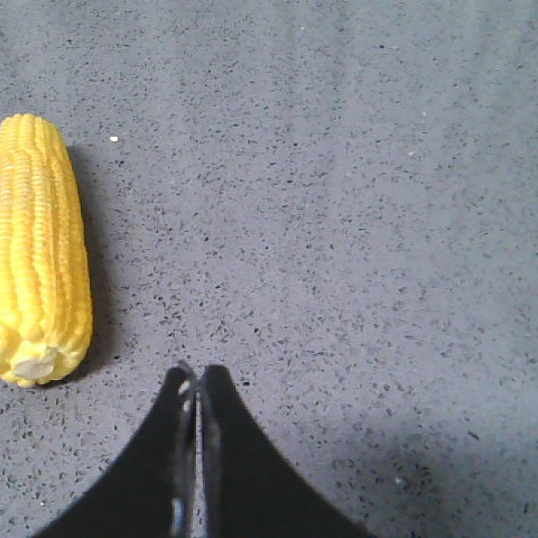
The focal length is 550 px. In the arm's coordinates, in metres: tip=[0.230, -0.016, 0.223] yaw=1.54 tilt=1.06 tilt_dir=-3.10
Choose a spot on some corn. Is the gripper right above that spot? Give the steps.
Corn: at (29, 307)
Spot straight below the gripper: (240, 535)
Error right in the image ~ -0.074 m
Error up in the image ~ 0.075 m
Image right, in the arm's axes = (cos(yaw), sin(yaw)) = (cos(1.54), sin(1.54)) = (0.031, 1.000)
Image up, in the arm's axes = (-sin(yaw), cos(yaw)) = (-1.000, 0.031)
Move = error right * image right + error up * image up = -0.074 * (0.031, 1.000) + 0.075 * (-1.000, 0.031) = (-0.077, -0.072) m
New position = tip + move = (0.230, -0.016) + (-0.077, -0.072) = (0.153, -0.088) m
Length of the move = sqrt((-0.077)**2 + (-0.072)**2) = 0.105 m
Lined up (within 0.02 m)? 0.105 >= 0.02, so no
